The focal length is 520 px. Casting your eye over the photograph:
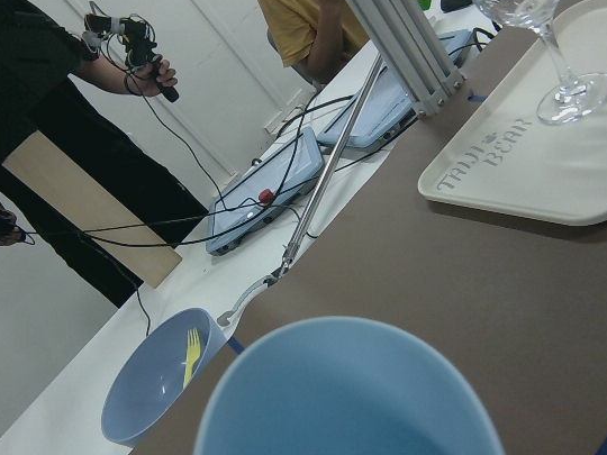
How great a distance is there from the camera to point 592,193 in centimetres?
40.0

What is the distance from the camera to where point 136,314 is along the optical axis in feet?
3.649

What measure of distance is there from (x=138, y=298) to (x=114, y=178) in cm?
42.6

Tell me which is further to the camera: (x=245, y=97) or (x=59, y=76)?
(x=245, y=97)

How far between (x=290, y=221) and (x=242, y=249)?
0.121 metres

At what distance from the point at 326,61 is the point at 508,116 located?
3.672 ft

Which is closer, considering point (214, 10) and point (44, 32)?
point (44, 32)

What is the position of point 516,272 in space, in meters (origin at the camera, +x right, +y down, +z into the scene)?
(0.163, 0.034, 0.399)

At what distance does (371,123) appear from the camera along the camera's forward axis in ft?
3.060

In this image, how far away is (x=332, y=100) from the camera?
1214mm

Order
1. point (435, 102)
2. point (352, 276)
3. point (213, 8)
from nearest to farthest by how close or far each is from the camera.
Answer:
point (352, 276), point (435, 102), point (213, 8)

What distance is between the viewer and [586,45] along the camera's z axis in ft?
1.791

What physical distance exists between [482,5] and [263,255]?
0.574m

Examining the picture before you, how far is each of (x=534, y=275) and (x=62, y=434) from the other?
2.945 ft

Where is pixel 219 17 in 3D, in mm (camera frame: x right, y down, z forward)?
(-379, -951, 2393)

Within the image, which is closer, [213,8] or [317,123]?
[317,123]

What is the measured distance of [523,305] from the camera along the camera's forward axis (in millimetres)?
375

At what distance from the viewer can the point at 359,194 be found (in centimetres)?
63.5

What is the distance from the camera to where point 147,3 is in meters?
2.249

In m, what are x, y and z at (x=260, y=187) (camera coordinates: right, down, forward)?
(-0.088, -0.082, 1.066)

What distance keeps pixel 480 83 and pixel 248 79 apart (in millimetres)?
2012

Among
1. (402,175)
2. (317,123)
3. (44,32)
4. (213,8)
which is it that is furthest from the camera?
(213,8)

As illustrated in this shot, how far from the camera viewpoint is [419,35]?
0.611 m
